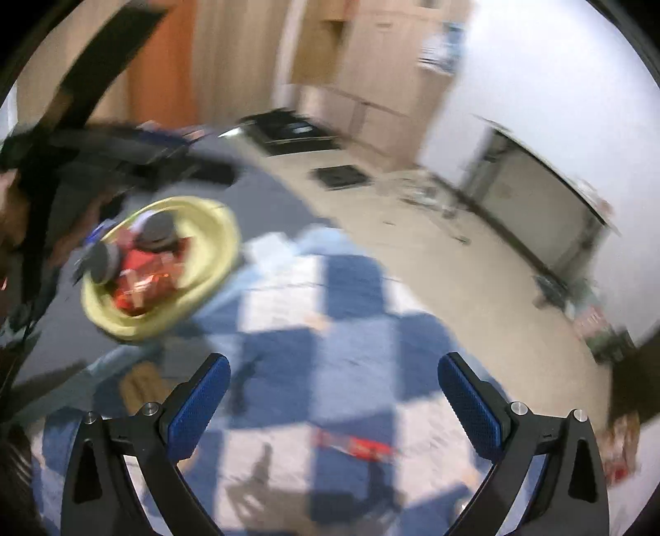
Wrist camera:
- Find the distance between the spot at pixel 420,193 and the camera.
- 1496 millimetres
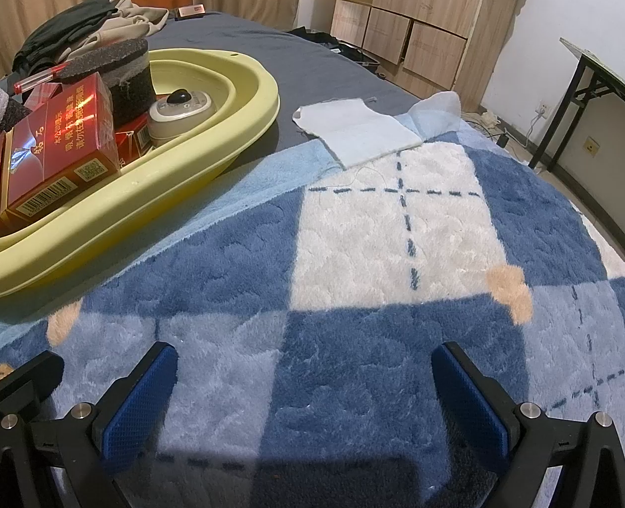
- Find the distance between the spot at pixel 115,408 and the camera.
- 62 millimetres
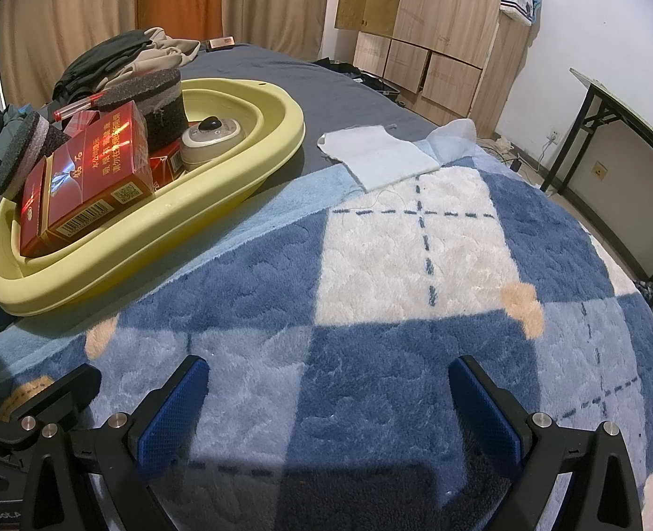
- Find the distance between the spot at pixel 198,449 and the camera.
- 81 millimetres
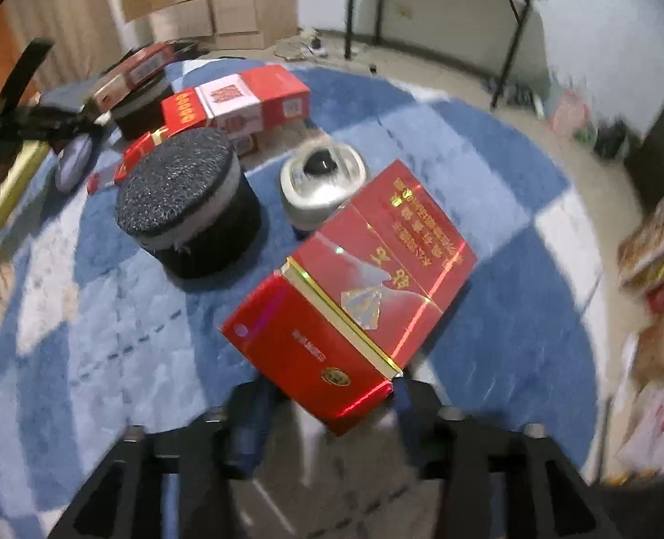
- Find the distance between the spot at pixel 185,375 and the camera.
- 136 millimetres
